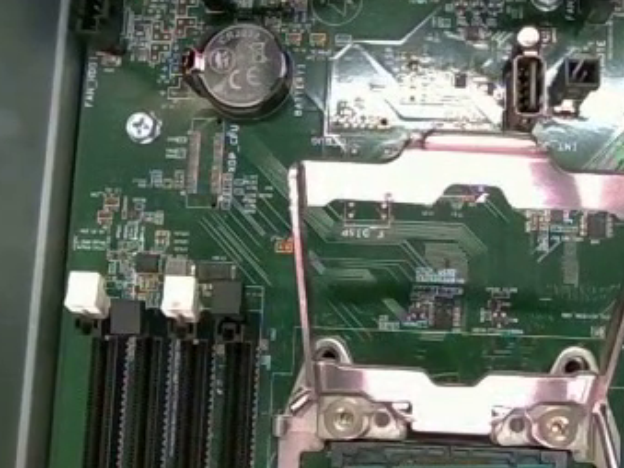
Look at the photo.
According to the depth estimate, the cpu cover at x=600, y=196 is 6.4 inches from the camera.
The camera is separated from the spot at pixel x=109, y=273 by 6.9 inches.
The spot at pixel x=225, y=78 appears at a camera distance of 6.8 inches.
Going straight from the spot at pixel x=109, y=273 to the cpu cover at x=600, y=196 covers 4.5 inches.
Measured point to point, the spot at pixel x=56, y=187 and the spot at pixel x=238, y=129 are 1.7 inches apart.
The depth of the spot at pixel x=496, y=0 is 6.7 inches.
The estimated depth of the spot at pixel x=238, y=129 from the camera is 6.9 inches.
